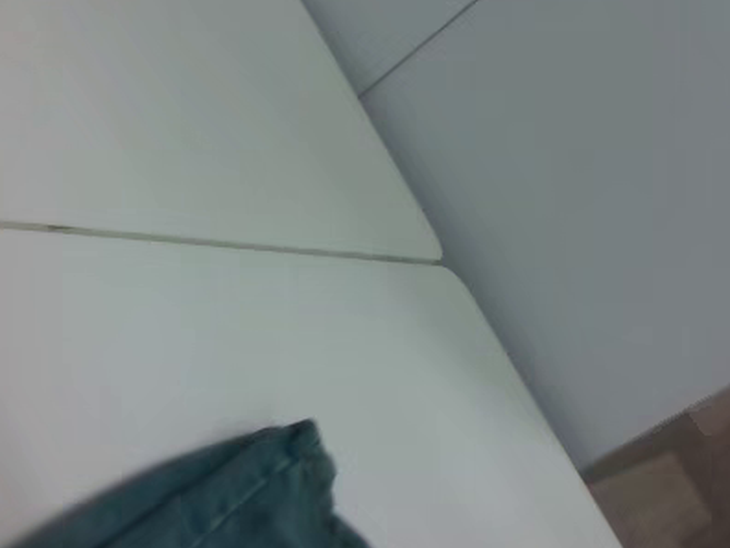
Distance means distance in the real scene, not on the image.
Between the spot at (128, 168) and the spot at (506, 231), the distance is 0.393 metres.
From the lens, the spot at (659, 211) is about 0.876 metres away.
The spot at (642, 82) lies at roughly 0.877 metres from the camera.
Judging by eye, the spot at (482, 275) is 0.950 metres from the camera.
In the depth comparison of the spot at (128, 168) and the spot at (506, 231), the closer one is the spot at (128, 168).
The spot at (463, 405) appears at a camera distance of 0.806 metres.
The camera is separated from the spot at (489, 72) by 0.938 metres.
